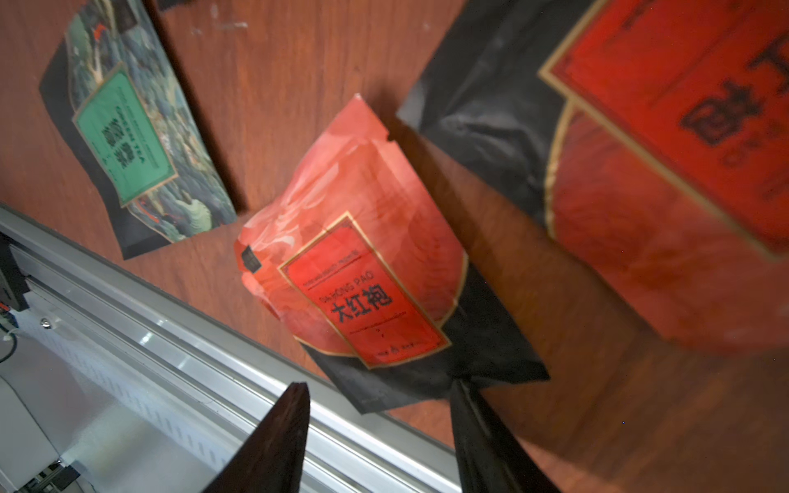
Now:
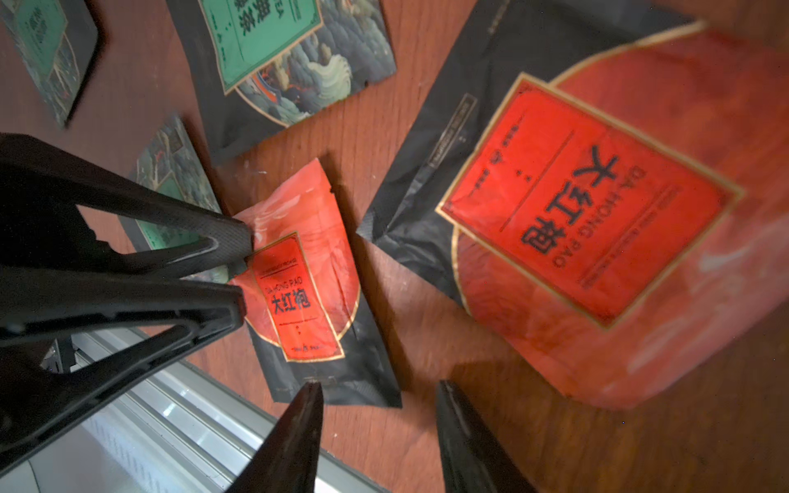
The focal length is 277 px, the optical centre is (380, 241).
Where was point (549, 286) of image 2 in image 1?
[701, 197]
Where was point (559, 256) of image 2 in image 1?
[737, 149]
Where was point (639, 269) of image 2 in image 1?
out of view
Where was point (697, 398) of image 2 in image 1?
out of view
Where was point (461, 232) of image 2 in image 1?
[578, 111]
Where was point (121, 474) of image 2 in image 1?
[105, 395]
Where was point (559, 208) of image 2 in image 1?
[774, 63]
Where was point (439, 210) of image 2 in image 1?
[546, 73]
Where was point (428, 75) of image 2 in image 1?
out of view
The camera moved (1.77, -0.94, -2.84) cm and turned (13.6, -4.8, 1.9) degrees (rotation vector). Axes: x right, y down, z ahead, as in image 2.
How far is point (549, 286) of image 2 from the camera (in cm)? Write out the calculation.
In image 1: (701, 197)
Lens distortion: small
Corrected for the turn = (701, 197) rotated by (-13.6, 4.8, -1.9) degrees = (755, 250)
Parallax in x = 755 - 549 = 206 px
Pixels from centre = 755 - 380 = 375 px
Depth = (focal length × move right - pixels from centre × move ahead) / parallax = (277 × 1.77 - 375 × (-2.84)) / 206 = (490.29 - (-1065)) / 206 = 1555.29 / 206 = 7.5 cm
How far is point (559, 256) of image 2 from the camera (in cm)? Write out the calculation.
In image 1: (737, 149)
Lens distortion: small
Corrected for the turn = (737, 149) rotated by (-13.6, 4.8, -1.9) degrees = (779, 199)
Parallax in x = 779 - 559 = 220 px
Pixels from centre = 779 - 380 = 399 px
Depth = (focal length × move right - pixels from centre × move ahead) / parallax = (277 × 1.77 - 399 × (-2.84)) / 220 = (490.29 - (-1133.16)) / 220 = 1623.45 / 220 = 7.4 cm
